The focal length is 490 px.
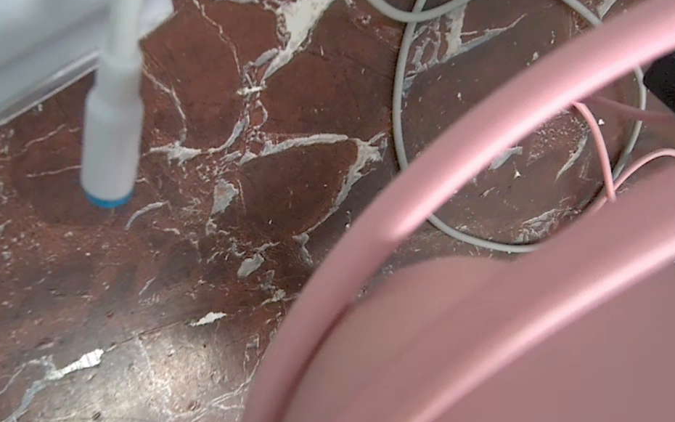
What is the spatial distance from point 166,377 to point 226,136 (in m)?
0.097

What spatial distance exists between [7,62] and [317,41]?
14.9 cm

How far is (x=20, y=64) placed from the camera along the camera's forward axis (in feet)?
0.246

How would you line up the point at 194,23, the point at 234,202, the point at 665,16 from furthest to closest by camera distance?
the point at 234,202, the point at 194,23, the point at 665,16

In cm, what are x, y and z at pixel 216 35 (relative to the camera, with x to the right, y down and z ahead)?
(-4.7, -6.3, 18.3)

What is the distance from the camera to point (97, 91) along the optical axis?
0.236 feet

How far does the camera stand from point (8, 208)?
15.0 cm

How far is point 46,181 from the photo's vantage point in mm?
156

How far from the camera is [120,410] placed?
7.30 inches

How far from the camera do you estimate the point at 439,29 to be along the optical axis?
0.245 m

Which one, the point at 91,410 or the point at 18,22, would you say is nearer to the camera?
the point at 18,22

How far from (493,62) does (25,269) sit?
0.776 ft

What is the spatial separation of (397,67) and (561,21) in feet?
0.382

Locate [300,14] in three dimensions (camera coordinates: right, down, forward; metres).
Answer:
(-0.017, -0.075, 0.202)

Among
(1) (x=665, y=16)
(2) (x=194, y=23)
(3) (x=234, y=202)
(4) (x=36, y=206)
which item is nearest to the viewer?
(1) (x=665, y=16)

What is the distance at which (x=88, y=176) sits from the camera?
0.081 m

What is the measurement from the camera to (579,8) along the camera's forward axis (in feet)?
0.969

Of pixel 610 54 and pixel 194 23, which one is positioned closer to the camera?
pixel 610 54

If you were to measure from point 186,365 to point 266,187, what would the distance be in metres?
0.078

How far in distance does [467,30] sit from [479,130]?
21.4cm

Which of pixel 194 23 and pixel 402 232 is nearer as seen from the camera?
pixel 402 232

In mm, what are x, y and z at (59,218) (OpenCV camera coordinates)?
(-100, 3, 160)

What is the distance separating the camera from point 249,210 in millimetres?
204
